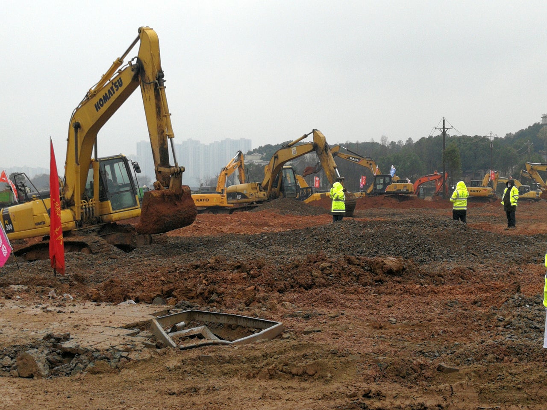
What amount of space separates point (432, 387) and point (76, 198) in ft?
35.7

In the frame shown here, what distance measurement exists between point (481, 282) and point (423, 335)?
12.4ft

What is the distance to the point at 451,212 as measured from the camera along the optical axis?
28781 millimetres

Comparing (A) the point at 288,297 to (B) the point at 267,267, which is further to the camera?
(B) the point at 267,267

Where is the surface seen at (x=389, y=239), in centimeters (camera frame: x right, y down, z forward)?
(263, 78, 1224)

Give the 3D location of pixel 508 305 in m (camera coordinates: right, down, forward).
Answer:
(2.83, 1.21, 6.48)

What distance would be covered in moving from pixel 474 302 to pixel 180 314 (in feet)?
12.5

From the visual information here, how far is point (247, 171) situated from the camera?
28.8 meters

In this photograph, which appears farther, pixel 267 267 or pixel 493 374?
pixel 267 267

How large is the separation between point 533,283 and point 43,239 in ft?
36.6

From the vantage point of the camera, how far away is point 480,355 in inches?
183

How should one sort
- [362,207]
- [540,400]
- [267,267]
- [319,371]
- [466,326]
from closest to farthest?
[540,400] < [319,371] < [466,326] < [267,267] < [362,207]

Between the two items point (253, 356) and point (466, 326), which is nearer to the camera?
point (253, 356)

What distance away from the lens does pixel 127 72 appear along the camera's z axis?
12.0 metres

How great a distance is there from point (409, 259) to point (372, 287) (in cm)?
204

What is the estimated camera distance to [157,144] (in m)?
11.8

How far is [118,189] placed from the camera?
44.3 ft

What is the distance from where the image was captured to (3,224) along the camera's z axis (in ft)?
42.1

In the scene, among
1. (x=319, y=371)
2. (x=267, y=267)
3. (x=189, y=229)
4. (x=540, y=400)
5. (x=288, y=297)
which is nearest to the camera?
(x=540, y=400)

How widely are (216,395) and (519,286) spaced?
493cm

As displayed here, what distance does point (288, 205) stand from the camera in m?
26.5

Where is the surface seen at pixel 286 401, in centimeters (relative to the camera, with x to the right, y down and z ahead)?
(9, 143, 393)

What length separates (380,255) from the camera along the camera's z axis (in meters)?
11.5
